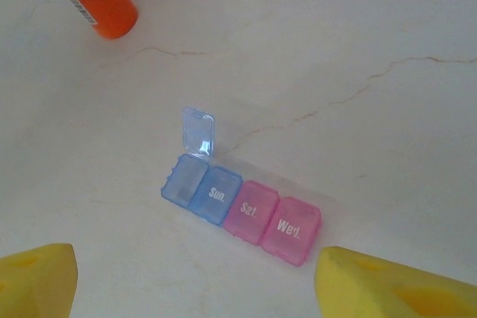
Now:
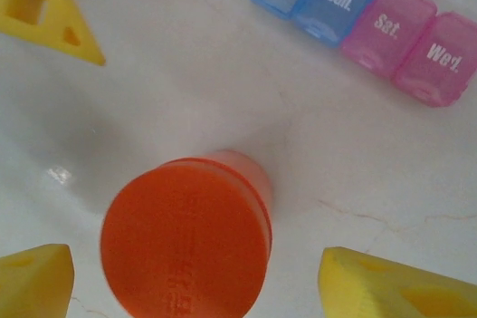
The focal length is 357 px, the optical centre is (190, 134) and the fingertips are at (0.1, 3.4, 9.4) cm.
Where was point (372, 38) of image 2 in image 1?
[240, 219]
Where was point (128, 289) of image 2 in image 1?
out of view
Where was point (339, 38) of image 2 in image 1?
[220, 220]
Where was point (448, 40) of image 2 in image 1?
[289, 216]
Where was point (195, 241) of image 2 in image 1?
out of view
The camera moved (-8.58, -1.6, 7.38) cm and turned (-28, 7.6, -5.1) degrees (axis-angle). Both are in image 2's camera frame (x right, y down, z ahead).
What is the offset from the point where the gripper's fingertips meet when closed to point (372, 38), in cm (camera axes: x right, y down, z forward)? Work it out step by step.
Same point in image 1: (240, 219)
Lens distortion: small
With the camera's turn undone = (240, 219) rotated by (28, -7.6, 5.1) degrees = (192, 43)
Parallax in x = 192 - 372 = -180 px
Pixels from centre = 192 - 190 = 2 px
Depth = (focal length · move right - pixels from centre · move ahead) / parallax = (357 · (-8.58) - 2 · 7.38) / (-180) = (-3063.06 - 14.76) / (-180) = -3077.82 / (-180) = 17.1 cm
Right of the camera = (x - centre x) · depth / focal length = (372 - 190) · 17.1 / 357 = 8.7 cm
Down from the camera = (y - centre y) · depth / focal length = (38 - 134) · 17.1 / 357 = -4.6 cm
Offset = (right, down, depth) - fingertips = (8.7, -4.6, 17.1) - (0.1, 3.4, 9.4) = (8.6, -8.0, 7.7) cm
Between the fingers? no
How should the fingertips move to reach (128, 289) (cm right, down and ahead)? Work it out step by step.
Same point in image 1: out of view, so can't triangulate
Depth by eye ≈ 10.4 cm
Right of the camera = (x - centre x) · depth / focal length = (128 - 190) · 10.4 / 357 = -1.8 cm
Down from the camera = (y - centre y) · depth / focal length = (289 - 134) · 10.4 / 357 = 4.5 cm
Offset = (right, down, depth) - fingertips = (-1.8, 4.5, 10.4) - (0.1, 3.4, 9.4) = (-1.9, 1.1, 1.0) cm
Between the fingers? maybe
